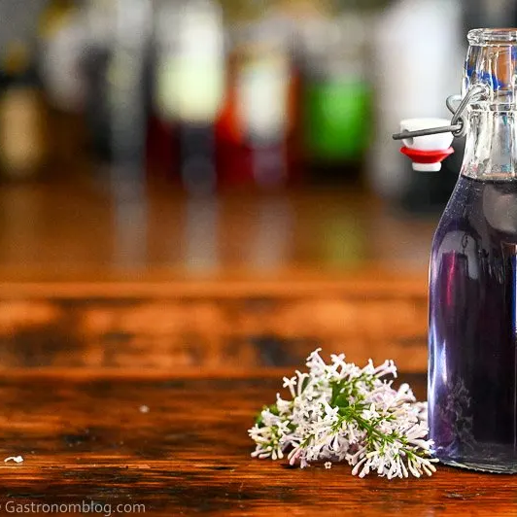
I need the actual distance from the white lilac blossom at pixel x=348, y=421 to the metal clasp at pixel x=456, y=118, not the on-screen one. -> 14.4 cm
How far off is the glass bottle at pixel x=499, y=278 from whoever took this picture? -> 80.6 cm
Compute the depth of the white lilac blossom at pixel x=348, y=421 in camera coordinates. -> 81.7 cm
Q: distance between the glass bottle at pixel x=499, y=278 and the bottle cap at pixel x=427, y=144? -> 6.9 cm
How far should the jaws open to grab the bottle cap at pixel x=427, y=144? -> 2.4 cm
I'd like the distance from the camera to the metal clasp at pixel x=456, y=118. -> 81.1 cm
